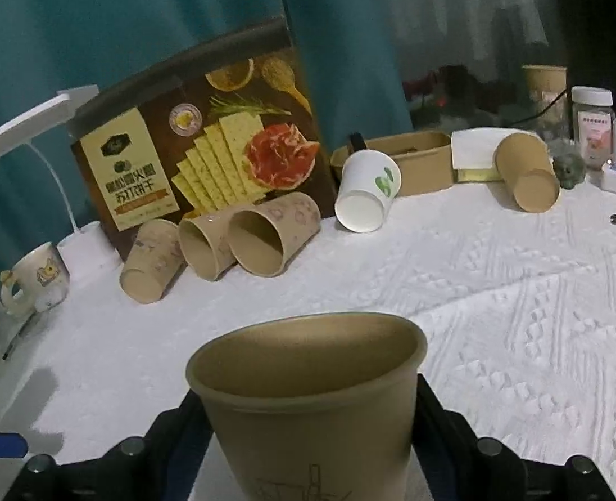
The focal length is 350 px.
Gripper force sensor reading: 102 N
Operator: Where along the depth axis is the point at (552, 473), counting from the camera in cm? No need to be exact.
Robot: 6 centimetres
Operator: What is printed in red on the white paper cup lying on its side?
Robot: The print is green leaves, not red.
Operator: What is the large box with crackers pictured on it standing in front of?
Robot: Curtain
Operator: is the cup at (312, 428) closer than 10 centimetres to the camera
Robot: Yes
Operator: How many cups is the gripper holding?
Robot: One cup
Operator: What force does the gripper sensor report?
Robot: 102 N
